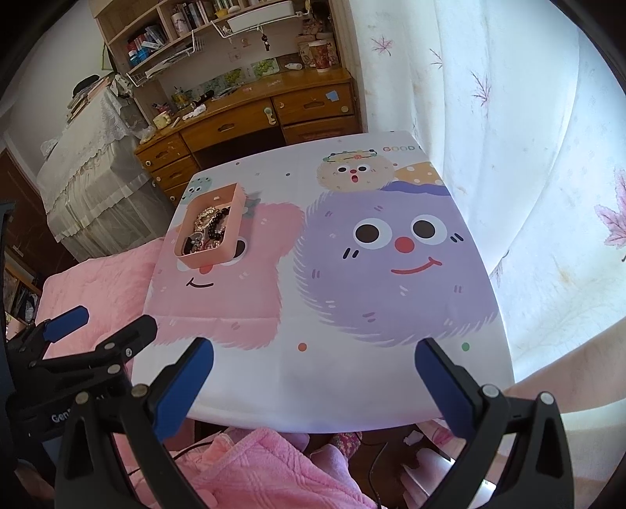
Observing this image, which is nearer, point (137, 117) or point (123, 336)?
point (123, 336)

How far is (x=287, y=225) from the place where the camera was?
17.64 inches

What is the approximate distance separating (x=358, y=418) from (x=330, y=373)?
0.239 feet

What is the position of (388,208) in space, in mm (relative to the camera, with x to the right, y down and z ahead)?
(137, -115, 421)

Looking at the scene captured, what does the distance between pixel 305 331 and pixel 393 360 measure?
0.130 metres

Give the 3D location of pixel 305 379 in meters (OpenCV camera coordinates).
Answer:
(-0.012, 0.149, 0.301)

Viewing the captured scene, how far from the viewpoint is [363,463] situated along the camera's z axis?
27.61 inches

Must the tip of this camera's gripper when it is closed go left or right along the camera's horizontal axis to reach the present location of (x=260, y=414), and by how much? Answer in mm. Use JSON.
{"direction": "left", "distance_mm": 76}

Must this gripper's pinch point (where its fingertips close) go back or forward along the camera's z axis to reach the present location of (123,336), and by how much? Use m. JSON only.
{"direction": "back", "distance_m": 0.026}

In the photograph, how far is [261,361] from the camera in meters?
0.326

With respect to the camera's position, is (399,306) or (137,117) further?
(137,117)

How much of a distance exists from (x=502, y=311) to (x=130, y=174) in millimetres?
1685

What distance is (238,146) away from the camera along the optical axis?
1.050 meters

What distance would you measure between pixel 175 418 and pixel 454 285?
0.370 m

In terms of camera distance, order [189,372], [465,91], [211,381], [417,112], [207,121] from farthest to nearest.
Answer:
[207,121] → [417,112] → [211,381] → [465,91] → [189,372]

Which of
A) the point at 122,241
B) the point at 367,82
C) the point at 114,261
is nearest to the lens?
the point at 367,82

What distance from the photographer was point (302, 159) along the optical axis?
0.556 meters

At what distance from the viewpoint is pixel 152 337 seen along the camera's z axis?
129 millimetres

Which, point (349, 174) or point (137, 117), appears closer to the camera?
point (349, 174)

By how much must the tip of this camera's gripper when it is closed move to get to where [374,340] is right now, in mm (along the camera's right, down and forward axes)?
(80, 60, 180)

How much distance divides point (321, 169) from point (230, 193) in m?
0.214

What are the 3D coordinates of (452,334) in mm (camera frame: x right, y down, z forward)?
(192, 90, 285)

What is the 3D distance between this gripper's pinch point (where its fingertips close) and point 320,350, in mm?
203

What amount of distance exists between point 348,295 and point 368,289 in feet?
0.104

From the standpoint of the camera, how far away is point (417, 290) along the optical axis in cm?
33.1

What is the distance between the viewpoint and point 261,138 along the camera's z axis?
1.006 m

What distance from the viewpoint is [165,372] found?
0.075 m
